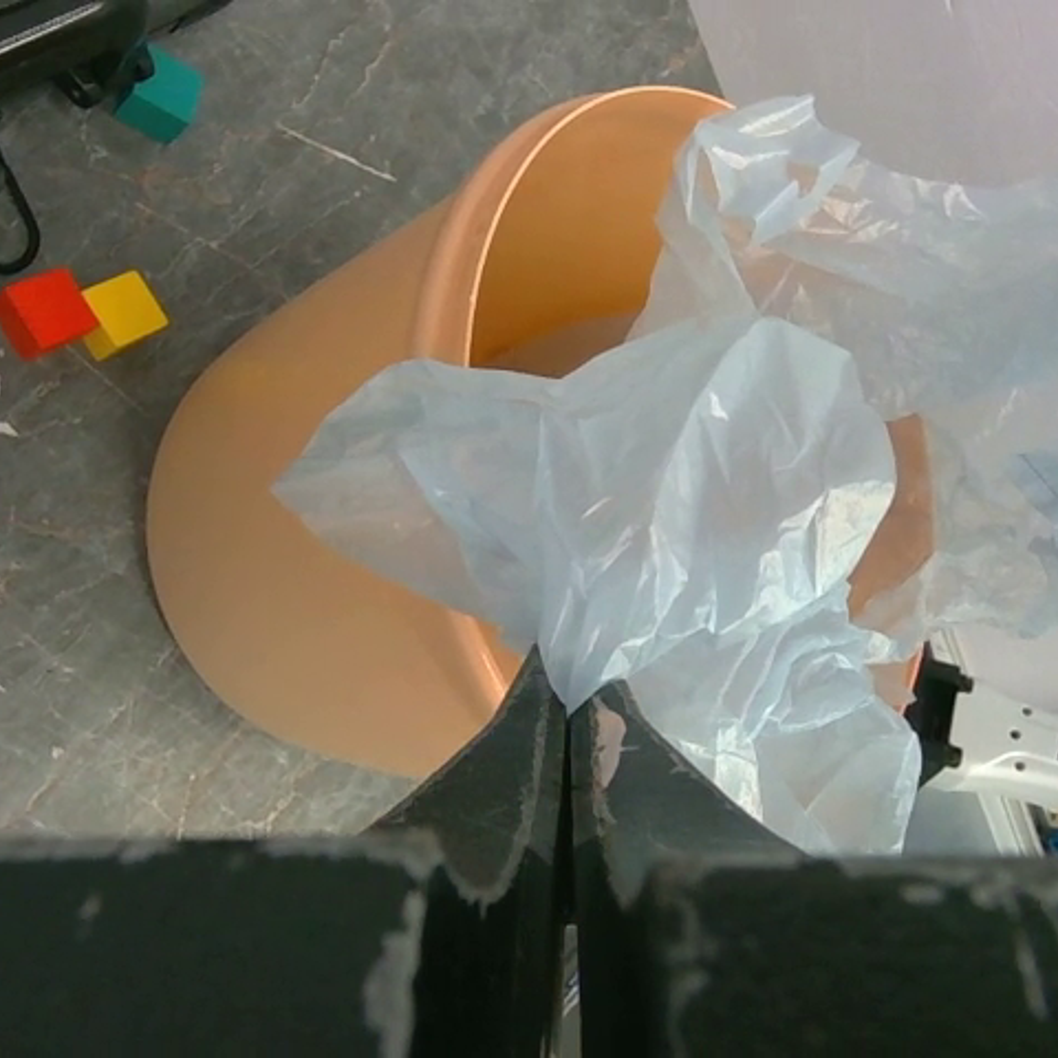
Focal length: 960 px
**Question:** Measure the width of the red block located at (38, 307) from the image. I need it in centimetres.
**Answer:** I'd put it at 3.2 centimetres.

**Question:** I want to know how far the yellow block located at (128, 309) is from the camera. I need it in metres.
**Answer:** Maybe 0.383 metres.

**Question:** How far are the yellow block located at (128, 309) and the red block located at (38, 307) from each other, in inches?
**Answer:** roughly 1.3 inches

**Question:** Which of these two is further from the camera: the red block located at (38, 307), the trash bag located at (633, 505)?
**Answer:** The farther one is the red block.

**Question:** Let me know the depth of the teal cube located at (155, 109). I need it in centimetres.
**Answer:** Close to 40.2 centimetres.

